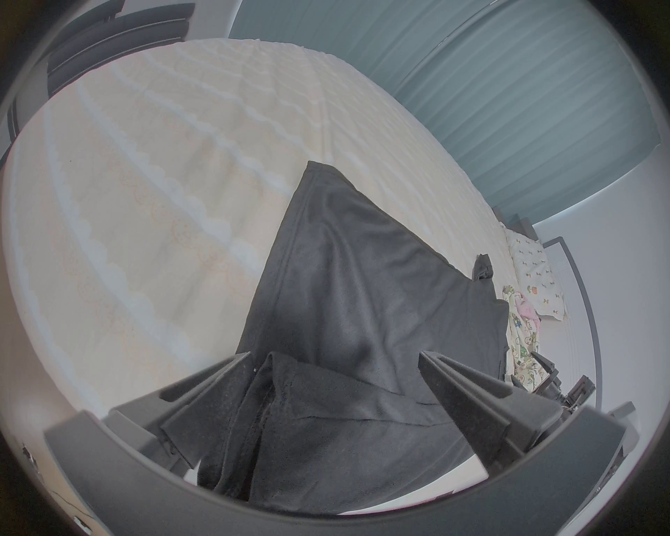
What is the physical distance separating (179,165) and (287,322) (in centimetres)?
16.5

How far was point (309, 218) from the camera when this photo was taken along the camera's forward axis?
6.21 inches

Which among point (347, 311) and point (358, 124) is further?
point (358, 124)

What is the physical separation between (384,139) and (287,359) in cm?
45.6

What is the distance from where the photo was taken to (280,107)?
21.2cm

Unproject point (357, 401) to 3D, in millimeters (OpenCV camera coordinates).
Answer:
(18, 103, 121)

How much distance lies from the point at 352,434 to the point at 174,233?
199 millimetres

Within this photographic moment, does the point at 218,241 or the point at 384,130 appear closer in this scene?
the point at 218,241

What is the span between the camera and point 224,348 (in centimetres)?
9.9

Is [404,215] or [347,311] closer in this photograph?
[347,311]

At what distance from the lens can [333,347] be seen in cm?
12.9

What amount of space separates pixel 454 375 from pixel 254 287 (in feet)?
0.421

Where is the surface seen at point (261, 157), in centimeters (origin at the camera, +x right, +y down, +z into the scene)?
(-7.6, -11.6, 16.4)

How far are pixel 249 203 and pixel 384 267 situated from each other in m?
0.143

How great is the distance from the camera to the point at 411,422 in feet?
0.451

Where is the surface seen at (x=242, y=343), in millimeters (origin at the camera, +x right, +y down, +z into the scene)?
(-59, 49, 105)

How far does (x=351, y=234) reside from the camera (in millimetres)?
176

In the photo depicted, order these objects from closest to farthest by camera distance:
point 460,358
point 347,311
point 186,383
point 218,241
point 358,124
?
point 186,383
point 218,241
point 347,311
point 460,358
point 358,124

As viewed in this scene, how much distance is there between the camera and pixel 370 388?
0.430 ft

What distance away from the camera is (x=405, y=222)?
0.848 feet

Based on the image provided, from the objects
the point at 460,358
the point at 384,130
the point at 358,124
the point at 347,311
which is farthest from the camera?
the point at 384,130

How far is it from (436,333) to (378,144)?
1.184 feet

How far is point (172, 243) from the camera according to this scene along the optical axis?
10.1cm
